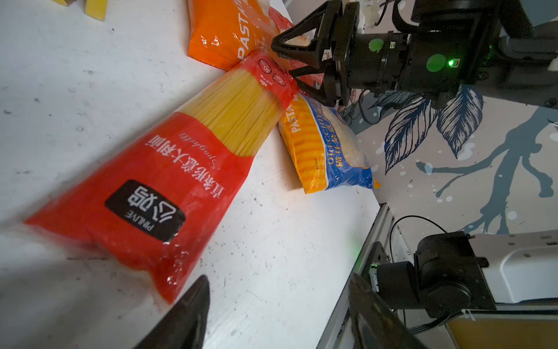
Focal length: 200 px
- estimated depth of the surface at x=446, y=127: 49.3 centimetres
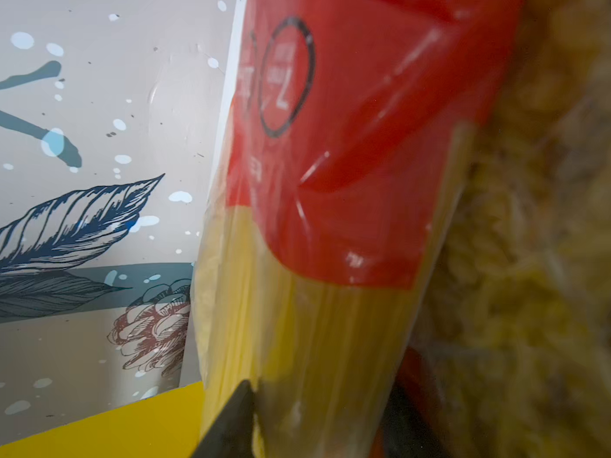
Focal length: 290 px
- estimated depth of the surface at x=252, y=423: 8.6 centimetres
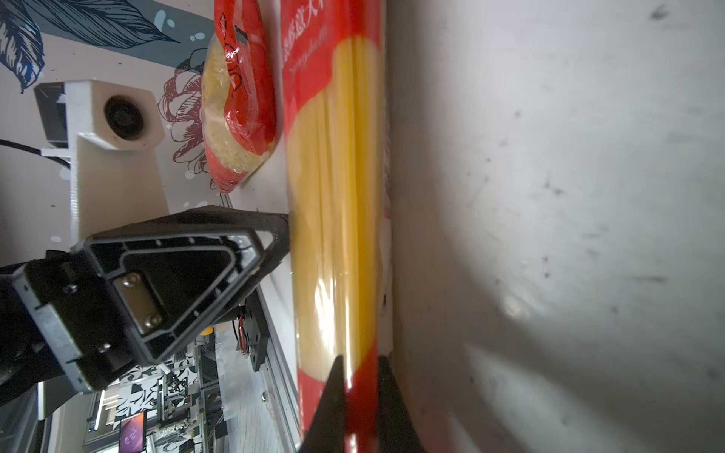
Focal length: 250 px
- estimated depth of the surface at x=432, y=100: 9.2 centimetres
